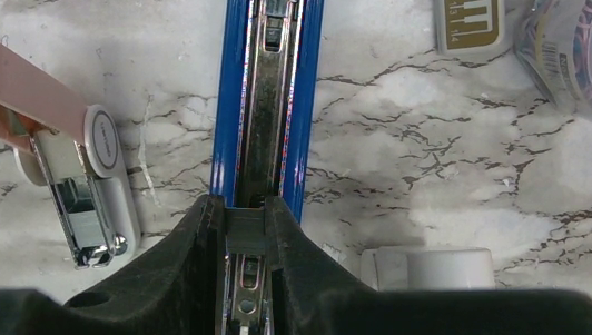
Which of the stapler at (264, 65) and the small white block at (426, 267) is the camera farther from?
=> The stapler
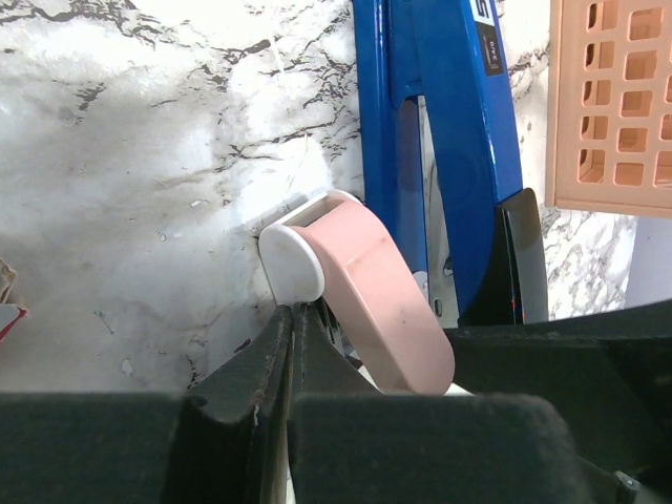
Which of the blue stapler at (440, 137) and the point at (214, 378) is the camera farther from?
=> The blue stapler at (440, 137)
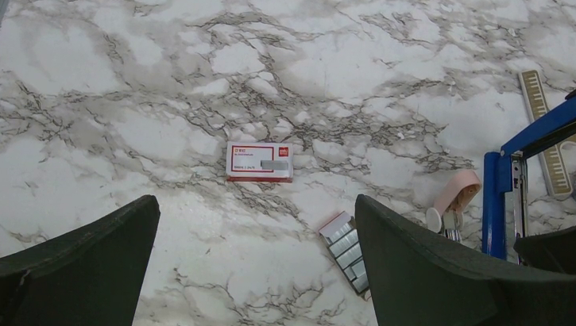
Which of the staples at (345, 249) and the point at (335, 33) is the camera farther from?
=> The point at (335, 33)
